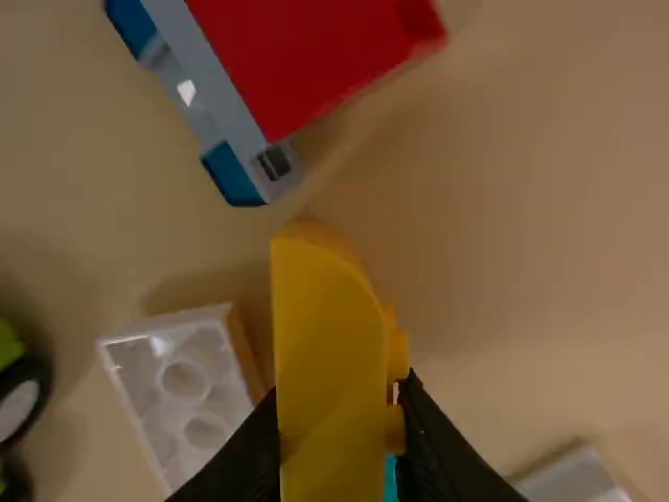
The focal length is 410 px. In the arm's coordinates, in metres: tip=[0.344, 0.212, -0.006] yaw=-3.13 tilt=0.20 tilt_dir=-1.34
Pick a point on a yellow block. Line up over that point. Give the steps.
Yellow block: pixel (328, 356)
Spot straight below the gripper: (345, 403)
Gap right in the picture ≈ -0.002 m
Gap up in the picture ≈ 0.023 m
Picture right, in the arm's axes = (cos(yaw), sin(yaw)) = (cos(-3.13), sin(-3.13)) = (-1.000, -0.012)
Picture up, in the arm's axes = (-sin(yaw), cos(yaw)) = (0.012, -1.000)
Move = gap right · picture right + gap up · picture up = -0.002 · (-1.000, -0.012) + 0.023 · (0.012, -1.000) = (0.002, -0.023) m
Target = tip + move = (0.344, 0.212) + (0.002, -0.023) = (0.346, 0.189) m
Distance to move = √(0.002² + (-0.023)²) = 0.023 m
Already lined up (within 0.02 m)? 0.023 ≥ 0.02, so no
